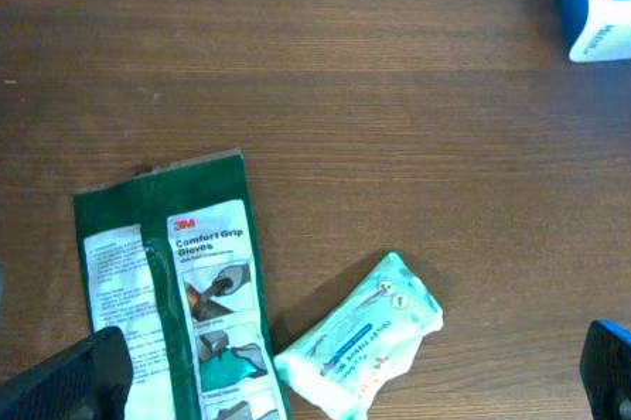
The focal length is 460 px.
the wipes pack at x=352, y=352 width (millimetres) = 62
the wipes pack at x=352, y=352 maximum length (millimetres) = 115
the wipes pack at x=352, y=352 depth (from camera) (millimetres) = 318
